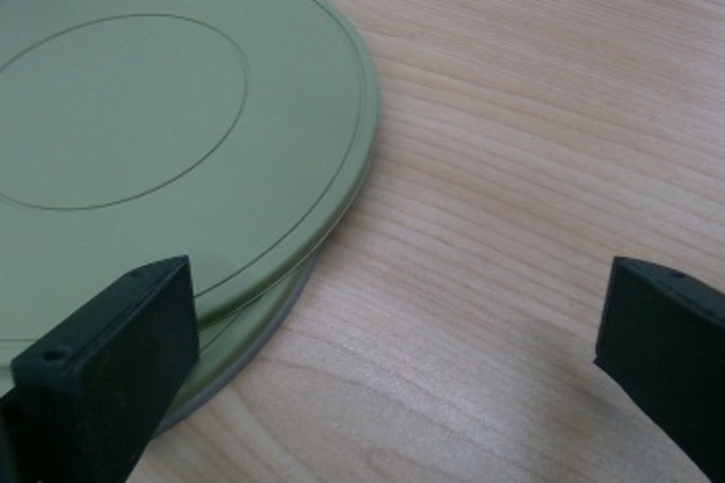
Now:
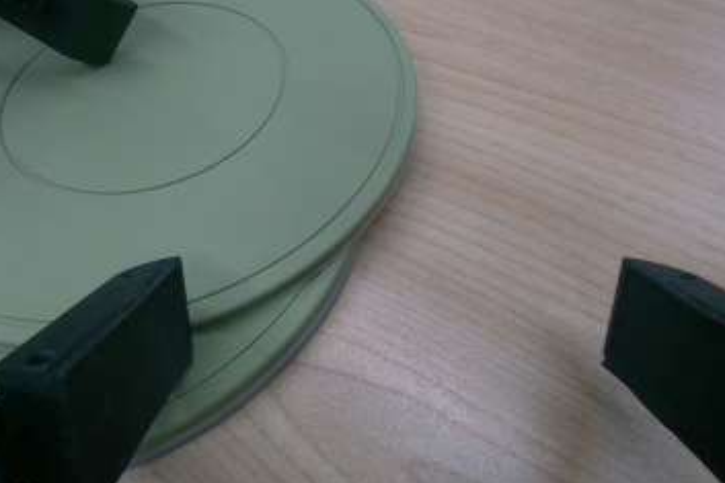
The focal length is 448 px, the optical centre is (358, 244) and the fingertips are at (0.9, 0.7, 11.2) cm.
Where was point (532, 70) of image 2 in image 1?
[494, 67]
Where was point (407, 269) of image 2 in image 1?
[368, 264]
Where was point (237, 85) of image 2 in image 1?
[199, 88]
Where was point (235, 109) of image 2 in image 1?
[197, 112]
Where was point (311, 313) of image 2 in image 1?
[271, 309]
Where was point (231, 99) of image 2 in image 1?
[193, 102]
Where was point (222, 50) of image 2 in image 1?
[186, 53]
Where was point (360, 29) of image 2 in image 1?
[320, 30]
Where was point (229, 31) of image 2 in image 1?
[188, 39]
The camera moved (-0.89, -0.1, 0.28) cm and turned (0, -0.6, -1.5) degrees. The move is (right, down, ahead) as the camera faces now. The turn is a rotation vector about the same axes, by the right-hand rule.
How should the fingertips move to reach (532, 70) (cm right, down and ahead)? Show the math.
Same point in image 1: (494, 67)
Lens distortion: small
Corrected for the turn = (494, 67) rotated by (0, 0.6, 1.5) degrees = (504, 70)
Parallax in x = 504 - 532 = -28 px
Pixels from centre = 504 - 358 = 146 px
Depth = (focal length * move right - pixels from centre * move ahead) / parallax = (448 * (-0.89) - 146 * 0.28) / (-28) = (-398.72 - 40.88) / (-28) = -439.6 / (-28) = 15.7 cm
Right of the camera = (x - centre x) * depth / focal length = (532 - 358) * 15.7 / 448 = 6.1 cm
Down from the camera = (y - centre y) * depth / focal length = (70 - 244) * 15.7 / 448 = -6.1 cm
From the fingertips = (right, down, depth) - fingertips = (6.1, -6.1, 15.7) - (0.9, 0.7, 11.2) = (5.2, -6.8, 4.5) cm
Between the fingers? no
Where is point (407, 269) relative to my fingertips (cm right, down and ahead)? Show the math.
Same point in image 1: (368, 264)
Lens distortion: small
Corrected for the turn = (368, 264) rotated by (0, 0.6, 1.5) degrees = (372, 264)
Parallax in x = 372 - 407 = -35 px
Pixels from centre = 372 - 358 = 14 px
Depth = (focal length * move right - pixels from centre * move ahead) / parallax = (448 * (-0.89) - 14 * 0.28) / (-35) = (-398.72 - 3.92) / (-35) = -402.64 / (-35) = 11.5 cm
Right of the camera = (x - centre x) * depth / focal length = (407 - 358) * 11.5 / 448 = 1.3 cm
Down from the camera = (y - centre y) * depth / focal length = (269 - 244) * 11.5 / 448 = 0.6 cm
From the fingertips = (right, down, depth) - fingertips = (1.3, 0.6, 11.5) - (0.9, 0.7, 11.2) = (0.4, -0.1, 0.3) cm
Between the fingers? yes
